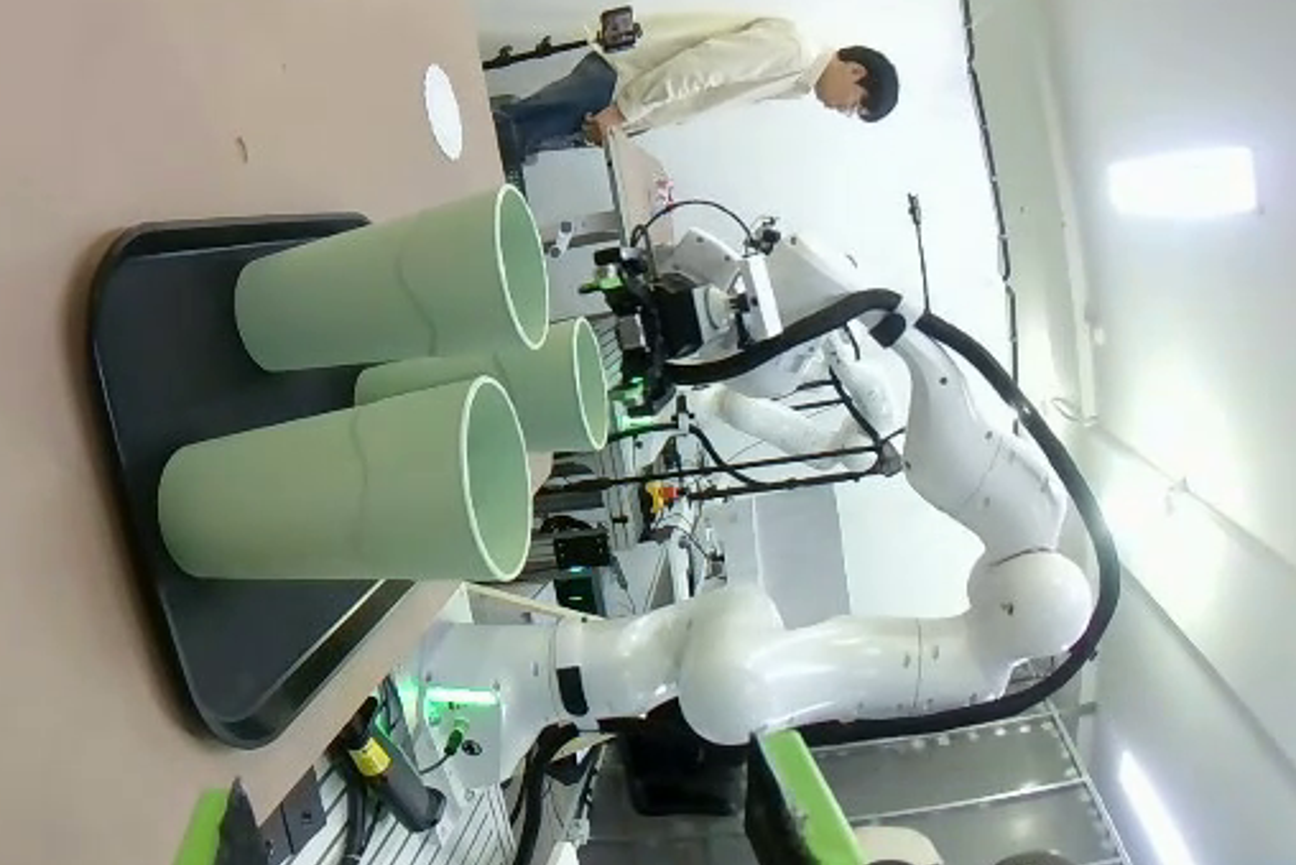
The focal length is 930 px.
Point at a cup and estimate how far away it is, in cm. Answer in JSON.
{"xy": [447, 281], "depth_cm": 42.2}
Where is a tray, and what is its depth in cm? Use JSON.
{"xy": [251, 646], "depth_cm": 46.1}
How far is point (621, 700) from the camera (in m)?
0.92
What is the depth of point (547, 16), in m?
3.07
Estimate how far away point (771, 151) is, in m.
3.20
